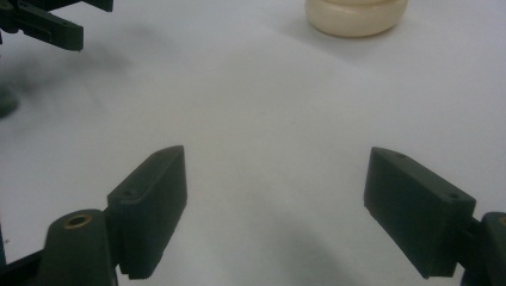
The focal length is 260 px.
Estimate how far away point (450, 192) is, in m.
0.068
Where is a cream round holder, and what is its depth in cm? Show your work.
Pixel: (345, 18)
Edges: (308, 18), (400, 18)
Span in the image = 400 − 308 = 92 px
Physical span ≈ 9.0 cm
Depth = focal length × physical span ÷ span in the image = 260 × 9.0 ÷ 92 = 25.4 cm
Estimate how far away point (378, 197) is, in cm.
9.1
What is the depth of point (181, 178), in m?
0.093
